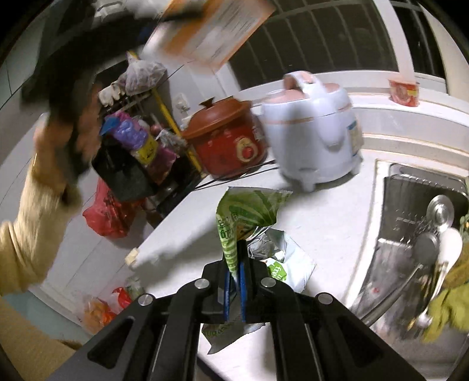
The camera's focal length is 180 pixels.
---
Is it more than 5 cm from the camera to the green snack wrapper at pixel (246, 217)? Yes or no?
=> Yes
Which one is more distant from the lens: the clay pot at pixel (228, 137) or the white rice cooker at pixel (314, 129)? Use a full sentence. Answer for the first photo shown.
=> Of the clay pot at pixel (228, 137) and the white rice cooker at pixel (314, 129), the more remote from the camera is the clay pot.
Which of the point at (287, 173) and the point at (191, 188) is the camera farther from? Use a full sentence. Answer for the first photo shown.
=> Of the point at (287, 173) and the point at (191, 188), the one farther from the camera is the point at (191, 188).
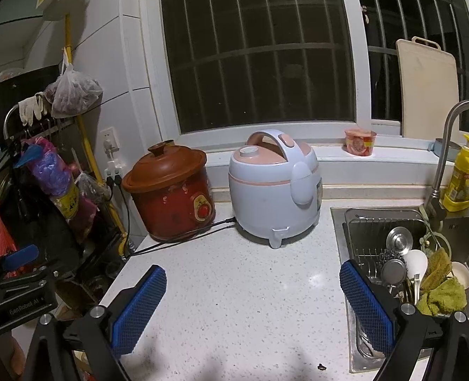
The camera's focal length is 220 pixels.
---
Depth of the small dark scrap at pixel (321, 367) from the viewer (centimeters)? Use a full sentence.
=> The depth of the small dark scrap at pixel (321, 367) is 21.5 cm.
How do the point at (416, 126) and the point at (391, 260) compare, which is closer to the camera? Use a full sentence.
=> Comparing the point at (416, 126) and the point at (391, 260), the smaller distance from the camera belongs to the point at (391, 260).
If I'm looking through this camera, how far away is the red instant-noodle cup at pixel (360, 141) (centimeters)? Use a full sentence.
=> From the viewpoint of this photo, the red instant-noodle cup at pixel (360, 141) is 52.2 cm away.
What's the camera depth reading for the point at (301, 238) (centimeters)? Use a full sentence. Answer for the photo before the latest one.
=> From where the picture was taken, the point at (301, 238) is about 29.5 cm away.
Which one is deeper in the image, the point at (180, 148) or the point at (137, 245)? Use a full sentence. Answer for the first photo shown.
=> Comparing the point at (137, 245) with the point at (180, 148), the object at greater depth is the point at (137, 245).
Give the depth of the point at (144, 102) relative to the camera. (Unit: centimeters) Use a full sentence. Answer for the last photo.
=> The camera sees the point at (144, 102) at a depth of 67.6 cm.
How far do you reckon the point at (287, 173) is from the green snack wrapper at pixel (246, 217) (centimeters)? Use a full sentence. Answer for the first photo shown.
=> Going straight from the point at (287, 173) to the green snack wrapper at pixel (246, 217) covers 29.7 cm.
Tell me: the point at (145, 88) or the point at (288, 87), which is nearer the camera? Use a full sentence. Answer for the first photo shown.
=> Of the point at (145, 88) and the point at (288, 87), nearest the camera position is the point at (288, 87).
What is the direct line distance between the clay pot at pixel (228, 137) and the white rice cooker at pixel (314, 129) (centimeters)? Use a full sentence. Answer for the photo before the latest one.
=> A straight line from the clay pot at pixel (228, 137) to the white rice cooker at pixel (314, 129) would be 24.3 cm long.
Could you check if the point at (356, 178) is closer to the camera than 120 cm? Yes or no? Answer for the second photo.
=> Yes
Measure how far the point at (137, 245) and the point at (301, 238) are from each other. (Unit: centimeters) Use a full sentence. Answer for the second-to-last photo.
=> The actual distance between the point at (137, 245) and the point at (301, 238) is close to 147.6 cm.
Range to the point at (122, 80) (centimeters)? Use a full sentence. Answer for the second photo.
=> From where the picture was taken, the point at (122, 80) is about 58.6 cm away.
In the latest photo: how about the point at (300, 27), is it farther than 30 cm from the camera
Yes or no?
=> Yes
